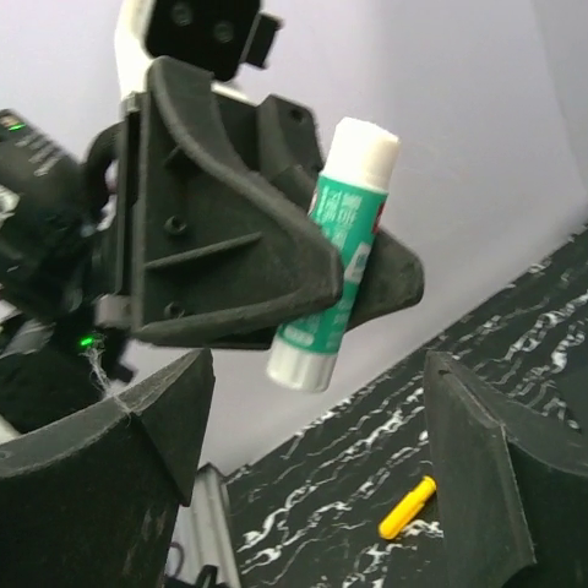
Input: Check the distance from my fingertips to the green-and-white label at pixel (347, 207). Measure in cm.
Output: I estimate 4.4 centimeters.
